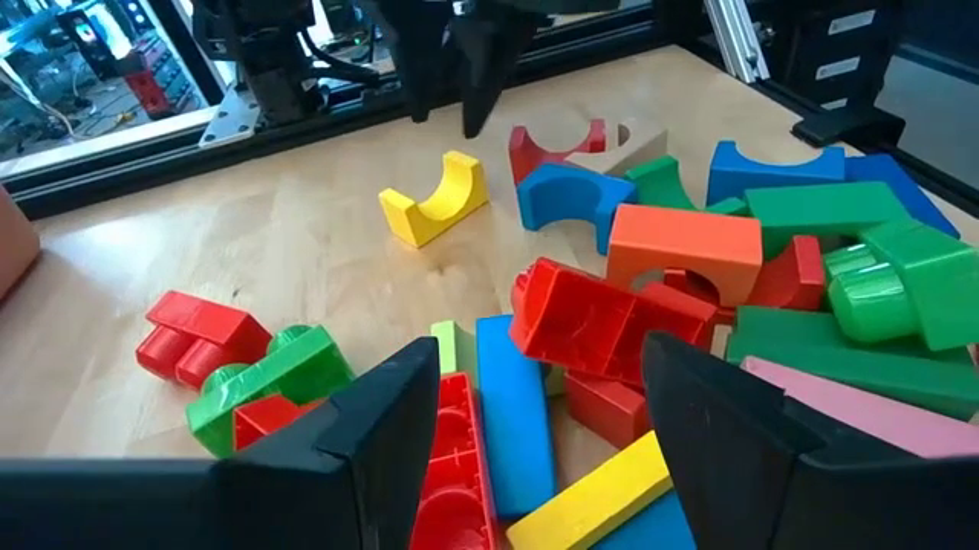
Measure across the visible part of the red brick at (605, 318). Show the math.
Real span ~ 3.1 cm
Edge pixels: (586, 373), (616, 287)
Span in pixels = sqrt((616 - 586)**2 + (373 - 287)**2) = 91 px
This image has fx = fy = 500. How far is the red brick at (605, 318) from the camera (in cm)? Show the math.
Depth = focal length * real span / span in pixels = 500 * 3.1 / 91 = 17.0 cm
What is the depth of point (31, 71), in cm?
316.1
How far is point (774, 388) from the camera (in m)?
0.076
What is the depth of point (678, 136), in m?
0.341
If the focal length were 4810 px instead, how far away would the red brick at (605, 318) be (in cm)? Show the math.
Depth = focal length * real span / span in pixels = 4810 * 3.1 / 91 = 163.9 cm
